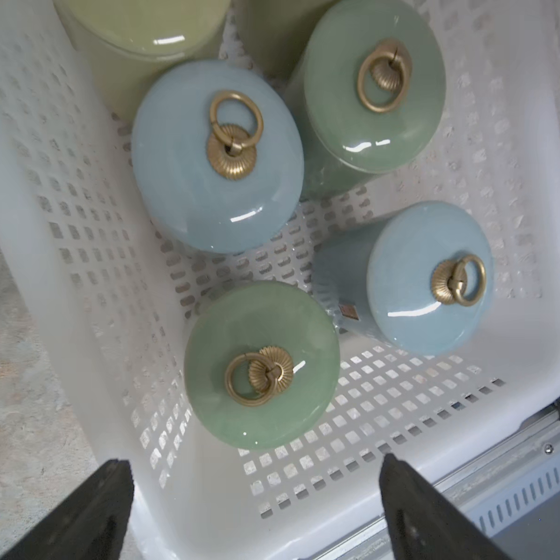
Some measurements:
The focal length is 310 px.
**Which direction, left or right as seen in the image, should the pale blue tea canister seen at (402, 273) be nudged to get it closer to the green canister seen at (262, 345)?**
left

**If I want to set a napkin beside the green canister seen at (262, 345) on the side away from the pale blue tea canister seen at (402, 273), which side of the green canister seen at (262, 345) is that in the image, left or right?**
left

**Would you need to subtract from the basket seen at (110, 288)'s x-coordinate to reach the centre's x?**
no

